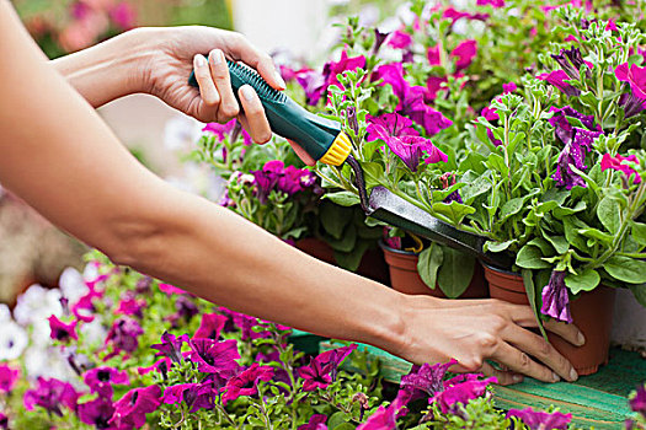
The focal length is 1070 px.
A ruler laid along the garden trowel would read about thirty-two centimetres.
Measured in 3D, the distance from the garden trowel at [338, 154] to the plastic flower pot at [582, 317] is twenty-five centimetres.
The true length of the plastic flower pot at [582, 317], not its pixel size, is thirteen centimetres.
